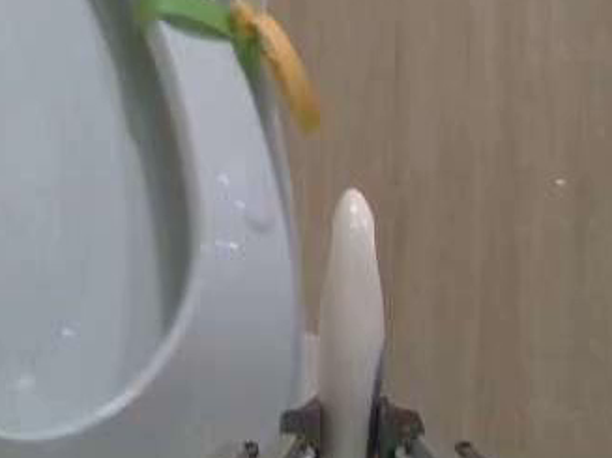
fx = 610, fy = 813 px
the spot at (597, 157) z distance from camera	64 centimeters
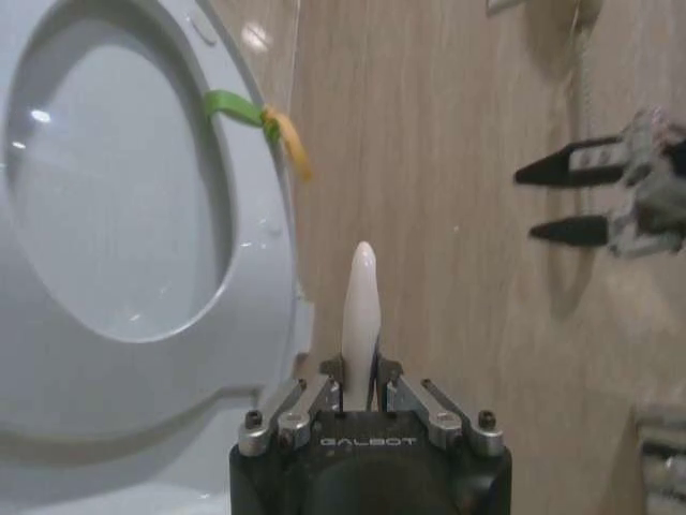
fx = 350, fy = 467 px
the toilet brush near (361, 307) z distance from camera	20 centimeters
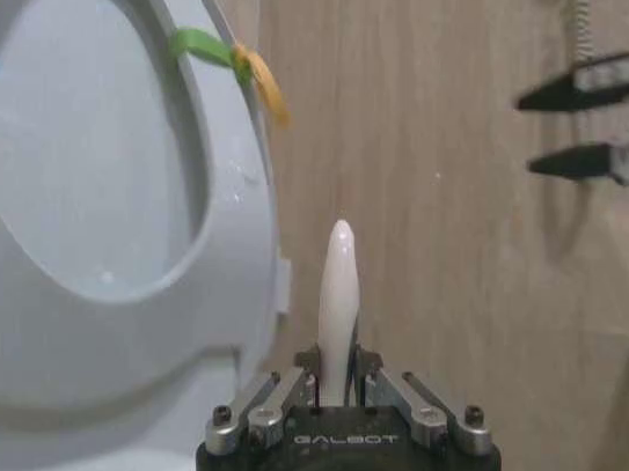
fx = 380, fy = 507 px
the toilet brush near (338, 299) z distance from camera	19 centimeters
